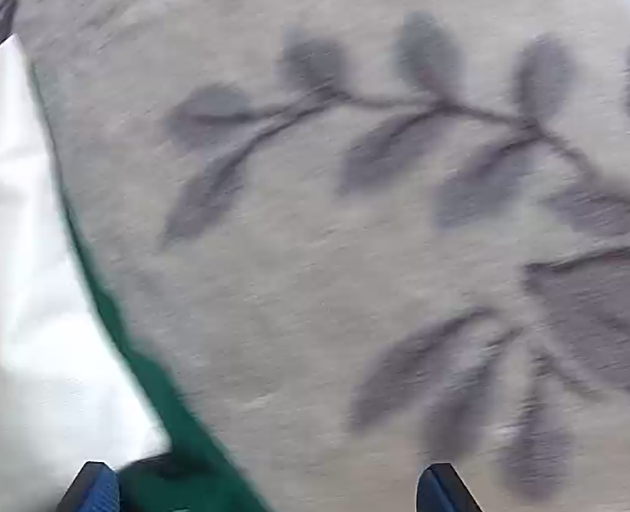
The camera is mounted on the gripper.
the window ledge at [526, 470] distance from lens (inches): can't see any window ledge
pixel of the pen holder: no pen holder in view
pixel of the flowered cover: [479, 189]
